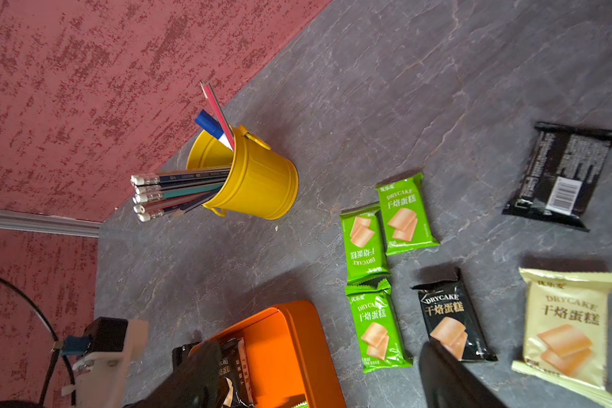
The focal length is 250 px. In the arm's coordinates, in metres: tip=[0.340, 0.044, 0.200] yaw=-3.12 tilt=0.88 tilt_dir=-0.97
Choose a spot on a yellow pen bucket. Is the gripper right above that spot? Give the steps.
Yellow pen bucket: pixel (258, 179)
Going straight down, the gripper lands at: (421, 311)
Gap right in the image ≈ -0.156 m
Gap up in the image ≈ 0.136 m
Image right, in the arm's axes = (cos(yaw), sin(yaw)) = (cos(-3.12), sin(-3.12)) = (-1.000, -0.022)
Image up, in the arm's axes = (-sin(yaw), cos(yaw)) = (0.022, -1.000)
Move = gap right × image right + gap up × image up = -0.156 × (-1.000, -0.022) + 0.136 × (0.022, -1.000) = (0.159, -0.133) m
Target = tip + move = (0.340, 0.044) + (0.159, -0.133) = (0.499, -0.089) m
Distance to move = √(0.159² + (-0.133)²) = 0.207 m
Lined up (within 0.02 m)? 0.207 ≥ 0.02, so no
